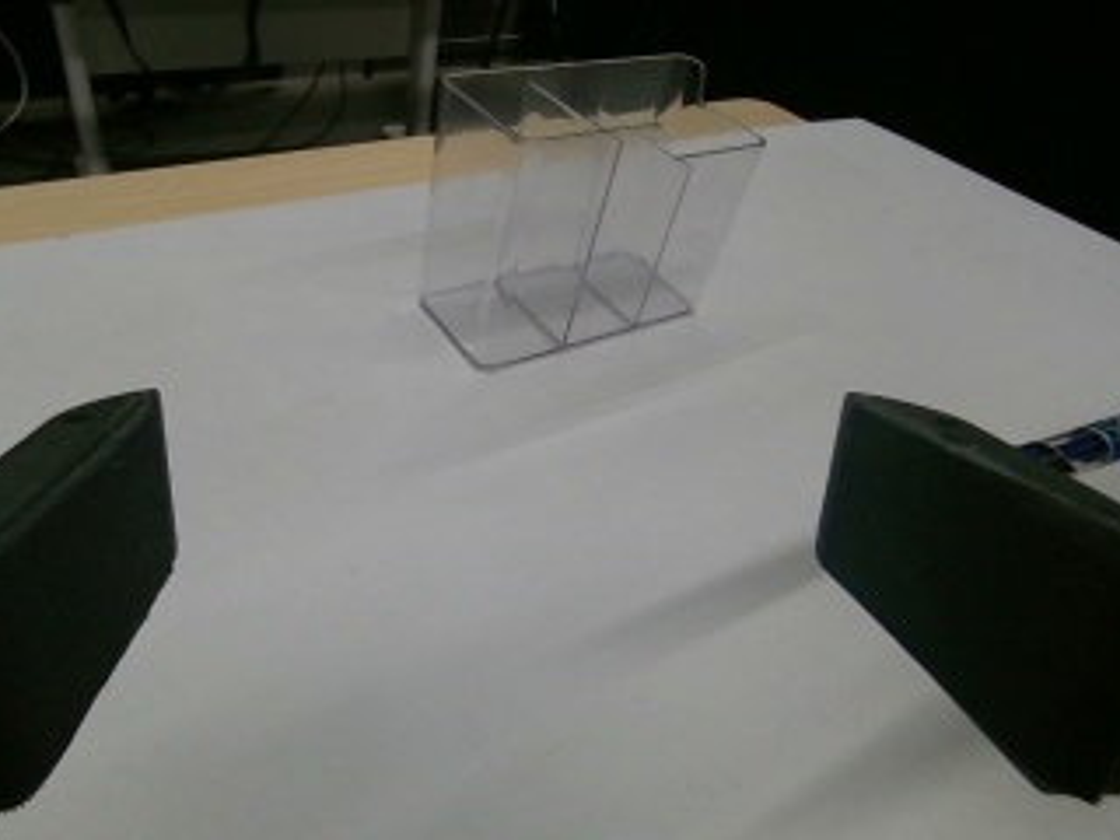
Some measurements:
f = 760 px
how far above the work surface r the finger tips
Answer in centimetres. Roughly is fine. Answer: 13
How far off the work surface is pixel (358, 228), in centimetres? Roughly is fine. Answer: 0
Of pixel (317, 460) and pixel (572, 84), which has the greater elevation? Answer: pixel (572, 84)
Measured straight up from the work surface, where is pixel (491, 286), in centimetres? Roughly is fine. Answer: 4
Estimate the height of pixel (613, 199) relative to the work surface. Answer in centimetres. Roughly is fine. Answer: 7
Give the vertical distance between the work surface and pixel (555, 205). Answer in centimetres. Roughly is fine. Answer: 8
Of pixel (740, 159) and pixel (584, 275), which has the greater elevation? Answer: pixel (740, 159)
